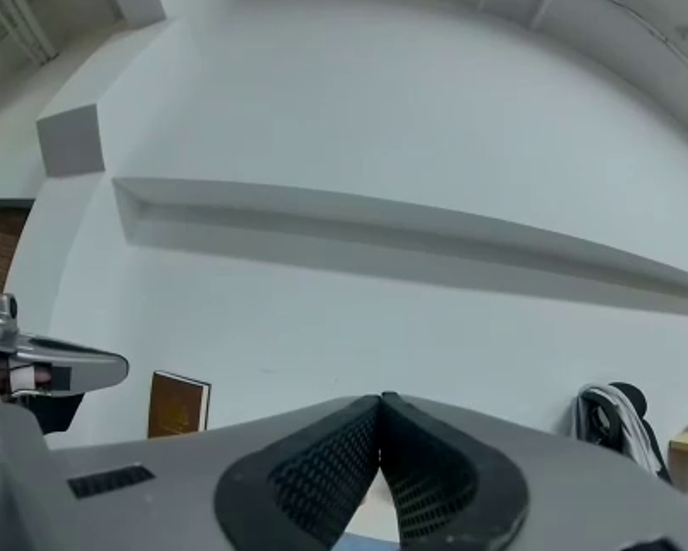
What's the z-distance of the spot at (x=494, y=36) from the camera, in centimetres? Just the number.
85

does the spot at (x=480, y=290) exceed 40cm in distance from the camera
yes

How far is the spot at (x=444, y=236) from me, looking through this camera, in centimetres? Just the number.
71

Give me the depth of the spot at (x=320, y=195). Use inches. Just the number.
24

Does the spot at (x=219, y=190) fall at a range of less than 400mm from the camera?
no

